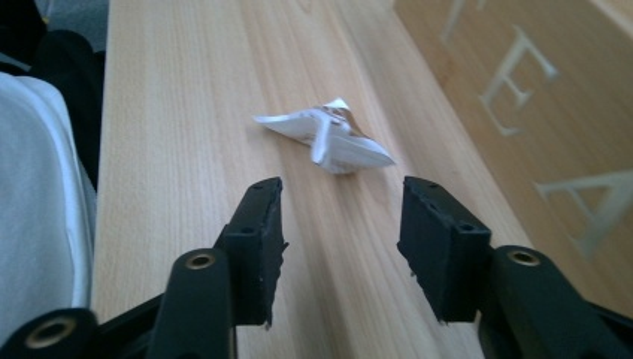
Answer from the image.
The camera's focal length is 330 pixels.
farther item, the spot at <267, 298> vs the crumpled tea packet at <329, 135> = The crumpled tea packet at <329, 135>
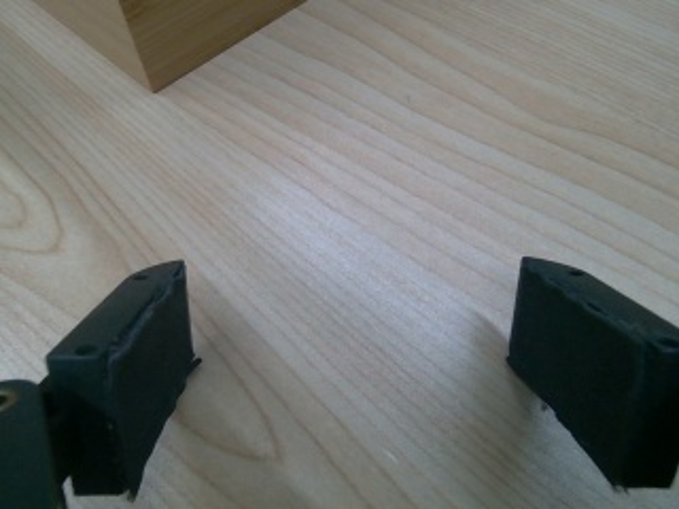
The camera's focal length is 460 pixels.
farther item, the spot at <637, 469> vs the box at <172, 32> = The box at <172, 32>
